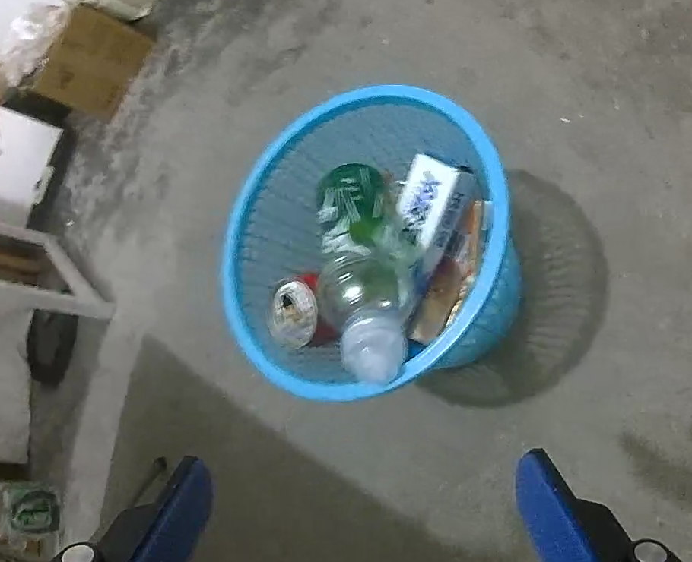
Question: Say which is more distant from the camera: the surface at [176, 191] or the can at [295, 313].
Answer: the surface at [176, 191]

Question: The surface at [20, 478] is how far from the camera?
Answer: 109.2 centimetres

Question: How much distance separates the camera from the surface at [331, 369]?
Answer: 37.7 centimetres

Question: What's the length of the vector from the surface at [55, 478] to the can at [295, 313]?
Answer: 109.2 centimetres

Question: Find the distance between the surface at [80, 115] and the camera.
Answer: 139.7 centimetres

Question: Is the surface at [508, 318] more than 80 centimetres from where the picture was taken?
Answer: no

